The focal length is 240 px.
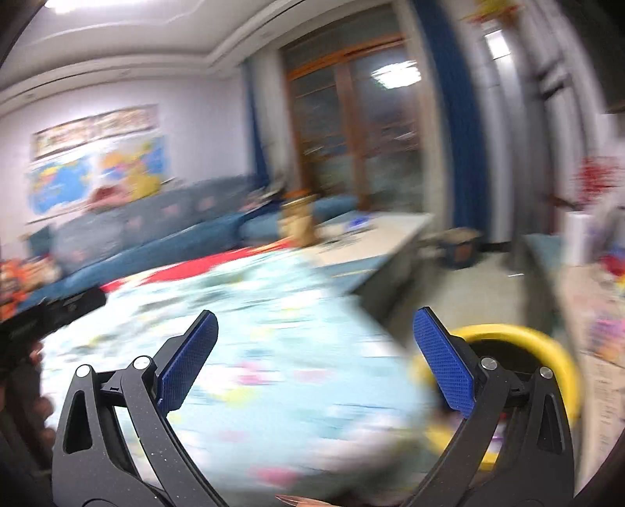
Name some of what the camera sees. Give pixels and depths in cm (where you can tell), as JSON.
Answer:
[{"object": "bin", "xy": [542, 346]}, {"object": "curtain", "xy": [460, 148], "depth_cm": 151.1}]

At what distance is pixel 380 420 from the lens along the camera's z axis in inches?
7.02

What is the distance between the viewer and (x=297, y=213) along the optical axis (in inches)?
45.75

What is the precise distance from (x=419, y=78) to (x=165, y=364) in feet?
7.30

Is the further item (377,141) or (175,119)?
(175,119)

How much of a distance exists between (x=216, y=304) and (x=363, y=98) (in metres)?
2.56

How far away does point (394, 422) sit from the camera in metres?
0.17

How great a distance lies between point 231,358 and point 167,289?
0.33 meters

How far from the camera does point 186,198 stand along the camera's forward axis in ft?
8.36

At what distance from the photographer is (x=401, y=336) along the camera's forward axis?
3.423ft

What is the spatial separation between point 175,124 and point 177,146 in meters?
0.33

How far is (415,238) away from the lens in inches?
53.41

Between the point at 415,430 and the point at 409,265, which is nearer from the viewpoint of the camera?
the point at 415,430

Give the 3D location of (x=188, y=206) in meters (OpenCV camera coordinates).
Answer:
(-1.466, -0.494, 2.559)

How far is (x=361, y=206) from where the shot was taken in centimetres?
257.4

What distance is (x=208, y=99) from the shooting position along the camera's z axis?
9.381ft

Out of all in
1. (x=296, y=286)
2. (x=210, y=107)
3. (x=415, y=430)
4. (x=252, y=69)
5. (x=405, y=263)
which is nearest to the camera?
(x=415, y=430)

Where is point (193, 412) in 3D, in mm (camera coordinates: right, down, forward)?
(-132, 183, 197)
